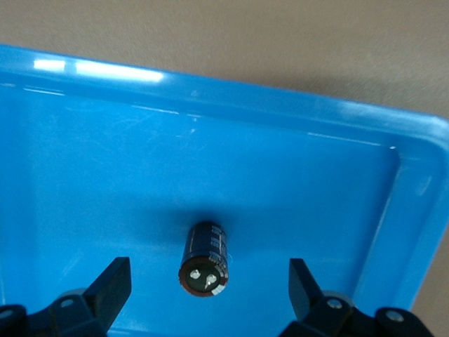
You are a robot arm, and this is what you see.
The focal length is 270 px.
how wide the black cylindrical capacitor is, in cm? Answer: 2.7
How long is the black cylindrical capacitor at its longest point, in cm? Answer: 5.1
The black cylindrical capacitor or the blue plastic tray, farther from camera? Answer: blue plastic tray
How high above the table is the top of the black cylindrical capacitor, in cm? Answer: 4.8
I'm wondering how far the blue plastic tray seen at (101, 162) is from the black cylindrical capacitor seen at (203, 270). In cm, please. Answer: 10.2
